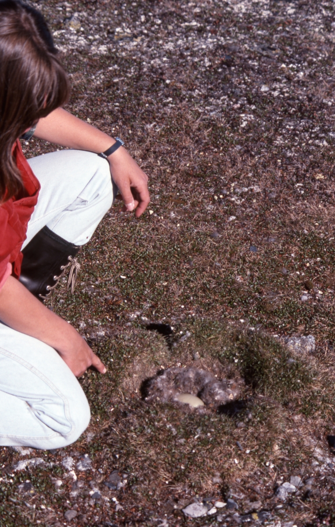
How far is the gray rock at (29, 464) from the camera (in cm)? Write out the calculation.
Opposite edges: (13, 468), (43, 459)
Real size ≈ 17.7 cm
Apparent size = √((43 − 13)² + (468 − 459)²) = 31 px
Focal length ≈ 460 px
Distance = focal length × real size / apparent size = 460 × 17.7 / 31 = 262.6 cm
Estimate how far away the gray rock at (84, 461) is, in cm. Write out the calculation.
Opposite edges: (84, 454), (84, 470)
Real size ≈ 9.3 cm
Apparent size = 470 − 454 = 16 px
Distance = focal length × real size / apparent size = 460 × 9.3 / 16 = 267.4 cm
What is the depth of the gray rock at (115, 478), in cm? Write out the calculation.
Opposite edges: (113, 470), (113, 488)
Real size ≈ 10.2 cm
Apparent size = 488 − 470 = 18 px
Distance = focal length × real size / apparent size = 460 × 10.2 / 18 = 260.7 cm
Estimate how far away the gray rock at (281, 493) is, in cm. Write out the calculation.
Opposite edges: (277, 488), (286, 498)
Real size ≈ 7.4 cm
Apparent size = √((286 − 277)² + (498 − 488)²) = 13 px
Distance = focal length × real size / apparent size = 460 × 7.4 / 13 = 261.8 cm
